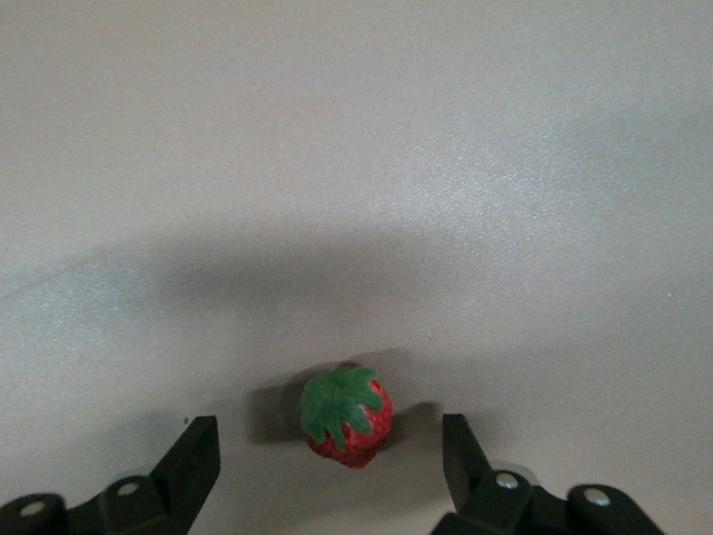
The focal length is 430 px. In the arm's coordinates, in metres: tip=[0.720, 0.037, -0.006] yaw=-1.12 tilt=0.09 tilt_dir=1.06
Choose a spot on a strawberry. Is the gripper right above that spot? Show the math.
Strawberry: at (348, 409)
Where the gripper would land: (330, 426)
Error right in the image ~ 0.008 m
Error up in the image ~ 0.015 m
Image right, in the arm's axes = (cos(yaw), sin(yaw)) = (cos(-1.12), sin(-1.12)) = (0.436, -0.900)
Image up, in the arm's axes = (-sin(yaw), cos(yaw)) = (0.900, 0.436)
Move = error right * image right + error up * image up = 0.008 * (0.436, -0.900) + 0.015 * (0.900, 0.436) = (0.017, -0.001) m
Target = tip + move = (0.720, 0.037) + (0.017, -0.001) = (0.737, 0.036) m
Distance to move = sqrt(0.017**2 + (-0.001)**2) = 0.017 m
Lined up (within 0.02 m)? 0.017 < 0.02, so yes
